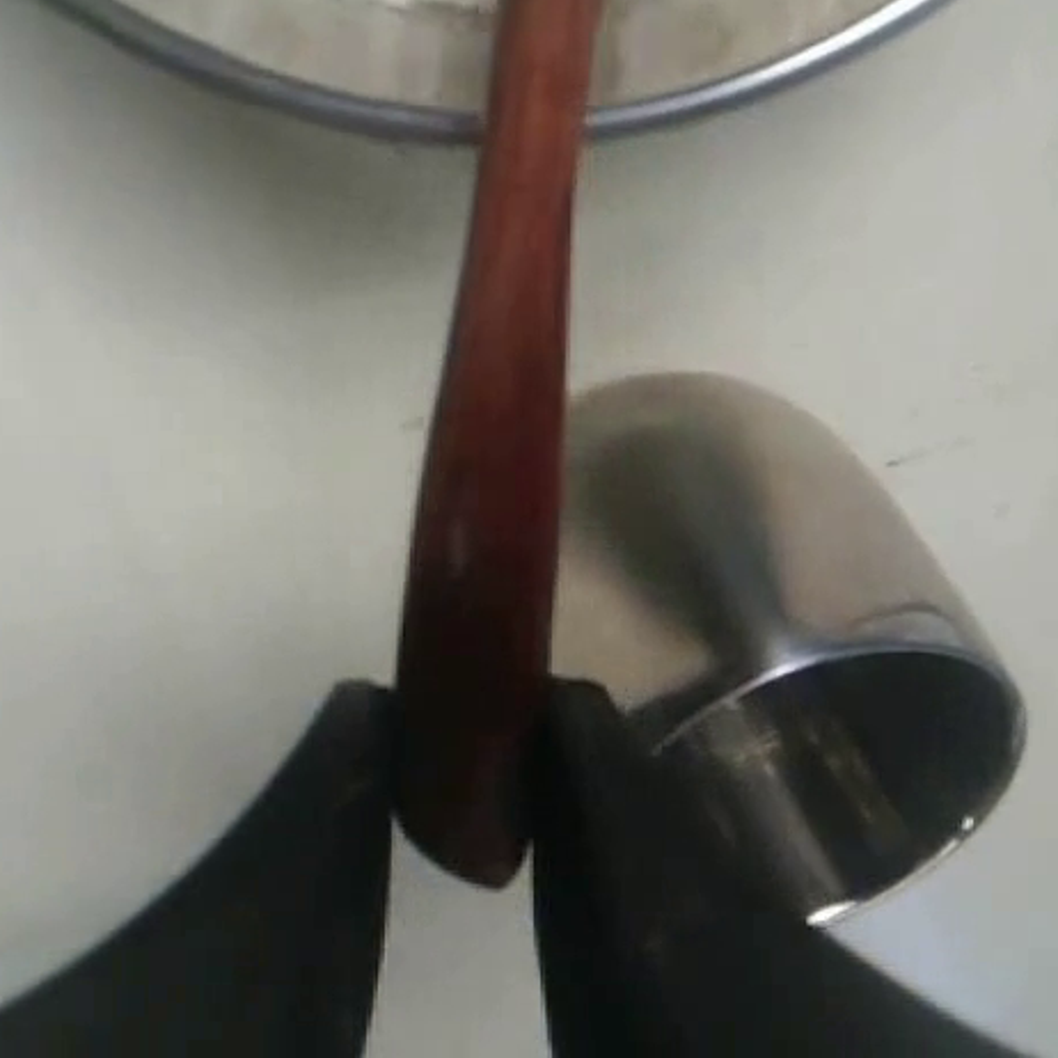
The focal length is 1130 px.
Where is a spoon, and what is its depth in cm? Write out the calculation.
Pixel: (502, 372)
Edges: (433, 414), (561, 424)
Span in the image = sqrt((561 - 433)**2 + (424 - 414)**2) = 128 px
Actual span ~ 1.2 cm
Depth = focal length * actual span / span in the image = 1130 * 1.2 / 128 = 10.6 cm
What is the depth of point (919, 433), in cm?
23.3
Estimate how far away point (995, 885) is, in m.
0.359
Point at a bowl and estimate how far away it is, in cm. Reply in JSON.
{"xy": [298, 79], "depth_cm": 9.9}
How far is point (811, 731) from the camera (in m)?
0.194
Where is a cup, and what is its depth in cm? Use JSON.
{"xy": [754, 534], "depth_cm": 16.0}
